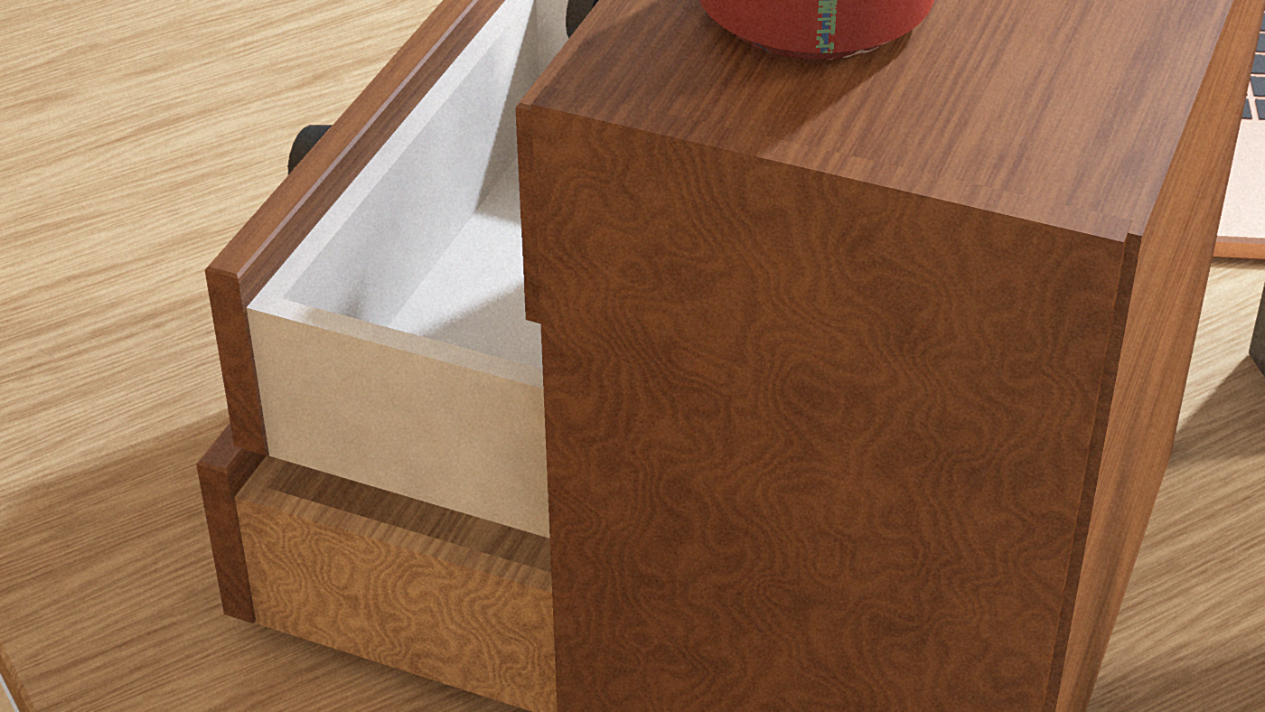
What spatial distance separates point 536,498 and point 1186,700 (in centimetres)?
25.3

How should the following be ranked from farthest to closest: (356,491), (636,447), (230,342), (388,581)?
(356,491) → (388,581) → (230,342) → (636,447)

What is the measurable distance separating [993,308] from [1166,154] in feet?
0.19

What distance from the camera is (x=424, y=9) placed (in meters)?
1.13

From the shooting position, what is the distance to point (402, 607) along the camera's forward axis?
764 mm

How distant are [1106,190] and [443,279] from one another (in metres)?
0.31

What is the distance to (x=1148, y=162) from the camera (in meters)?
0.56

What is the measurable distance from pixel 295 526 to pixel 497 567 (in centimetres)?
7.4

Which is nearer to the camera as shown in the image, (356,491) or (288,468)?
(288,468)

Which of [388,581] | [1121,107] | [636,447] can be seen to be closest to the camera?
[1121,107]

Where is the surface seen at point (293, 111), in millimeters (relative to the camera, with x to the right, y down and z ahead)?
(-162, -116, 1063)

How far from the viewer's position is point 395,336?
0.69 meters

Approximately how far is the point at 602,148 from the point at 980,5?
118 mm

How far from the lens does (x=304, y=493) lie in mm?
795

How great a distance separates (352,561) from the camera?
2.489 ft

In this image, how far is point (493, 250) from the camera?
818 mm

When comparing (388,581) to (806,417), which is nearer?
(806,417)

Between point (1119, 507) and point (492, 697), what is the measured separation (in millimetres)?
228

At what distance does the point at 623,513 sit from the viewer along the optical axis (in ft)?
2.18

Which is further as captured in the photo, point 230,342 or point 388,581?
point 388,581

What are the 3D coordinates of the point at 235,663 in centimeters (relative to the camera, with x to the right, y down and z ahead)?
(-14.3, 11.0, 80.2)

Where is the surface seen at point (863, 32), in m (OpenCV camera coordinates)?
(0.061, -0.085, 0.585)

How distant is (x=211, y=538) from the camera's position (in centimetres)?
77.8
